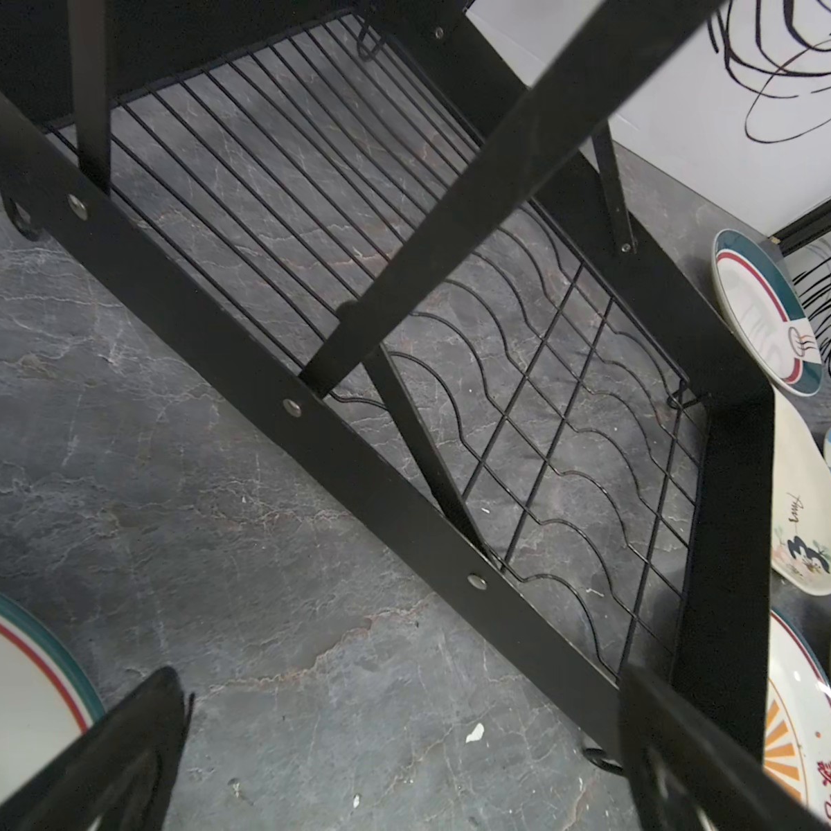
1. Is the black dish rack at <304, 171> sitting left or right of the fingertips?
Left
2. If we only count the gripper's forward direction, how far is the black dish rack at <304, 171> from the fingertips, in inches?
Approx. 10.0 inches
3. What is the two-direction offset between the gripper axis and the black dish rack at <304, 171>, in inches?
Left 2.2 inches, up 3.5 inches
